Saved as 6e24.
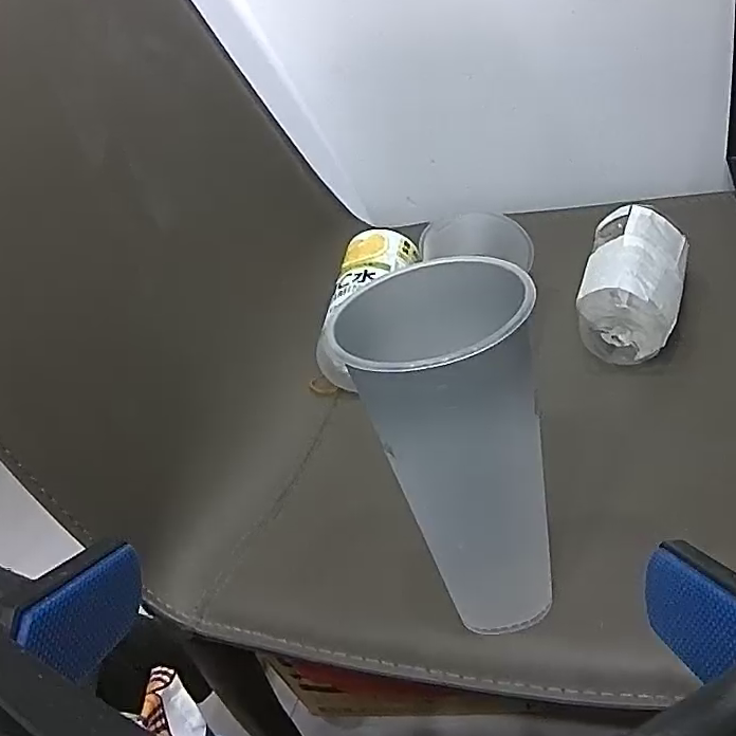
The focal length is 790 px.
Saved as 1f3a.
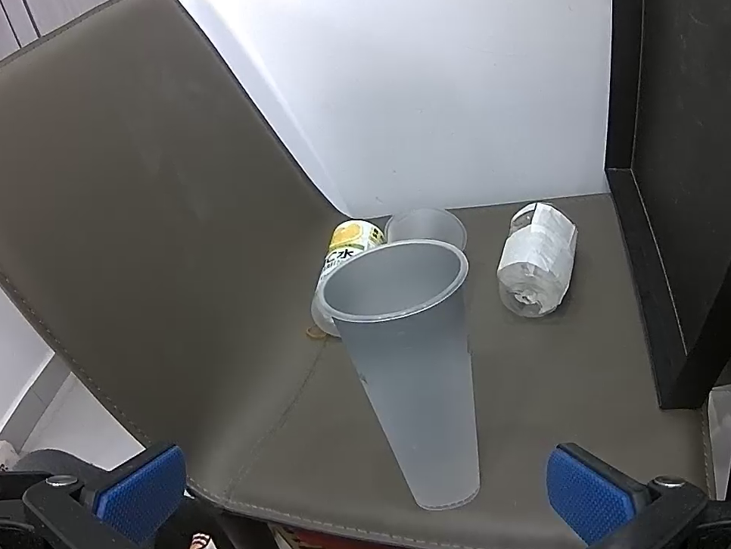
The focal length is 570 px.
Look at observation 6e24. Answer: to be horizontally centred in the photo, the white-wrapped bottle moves left.
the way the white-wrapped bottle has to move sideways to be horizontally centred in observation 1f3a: left.
